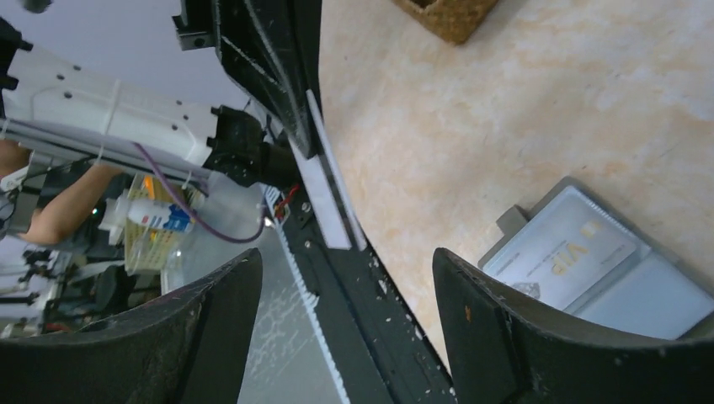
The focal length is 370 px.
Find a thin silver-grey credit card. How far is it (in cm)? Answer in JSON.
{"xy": [573, 243], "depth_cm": 25.5}
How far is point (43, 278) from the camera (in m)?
2.555
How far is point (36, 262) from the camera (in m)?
2.650
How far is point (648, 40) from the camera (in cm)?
26.4
